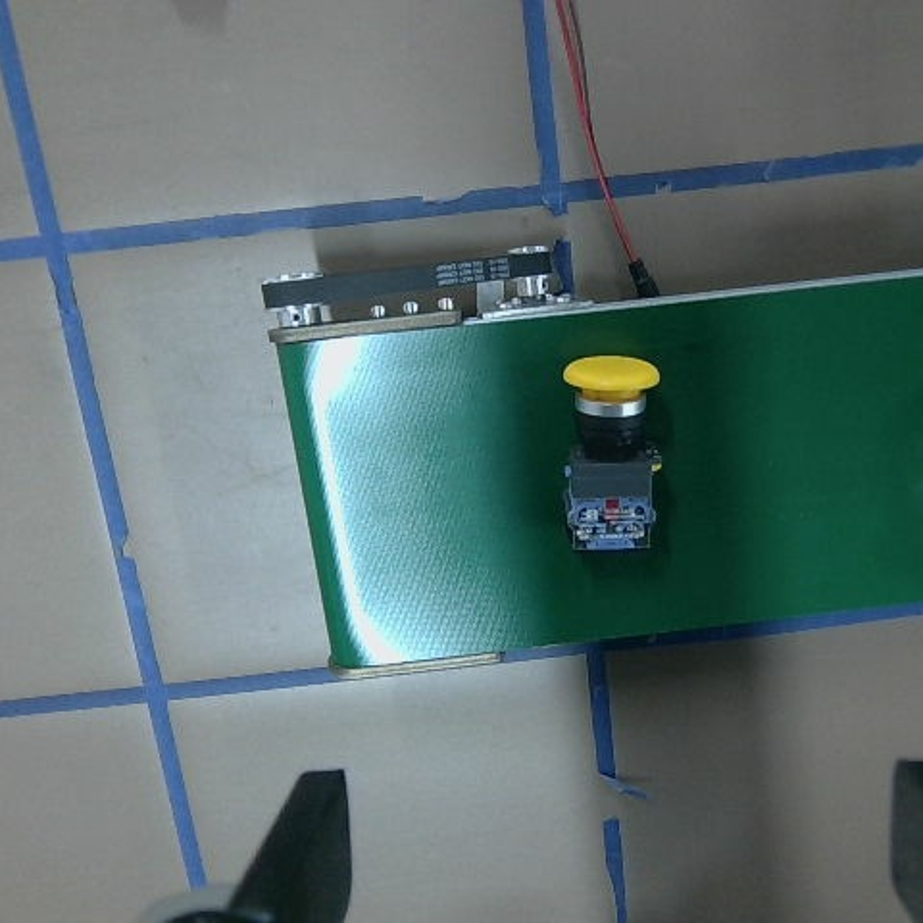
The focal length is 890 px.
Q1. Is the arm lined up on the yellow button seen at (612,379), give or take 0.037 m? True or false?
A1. false

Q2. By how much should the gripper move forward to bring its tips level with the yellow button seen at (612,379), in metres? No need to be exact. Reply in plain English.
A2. The approach depth from the fingertips to the yellow button seen at (612,379) is about 0.20 m.

